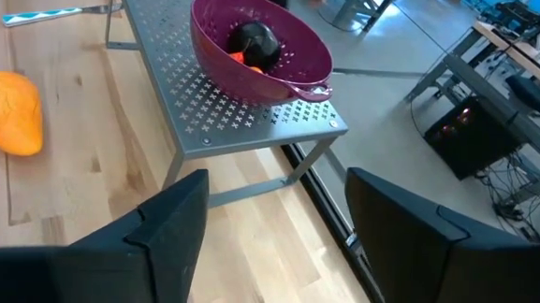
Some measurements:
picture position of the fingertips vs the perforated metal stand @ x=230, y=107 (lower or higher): lower
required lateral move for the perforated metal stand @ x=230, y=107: left
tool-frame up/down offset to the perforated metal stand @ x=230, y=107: 29 millimeters down
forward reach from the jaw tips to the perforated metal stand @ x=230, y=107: 208 millimeters
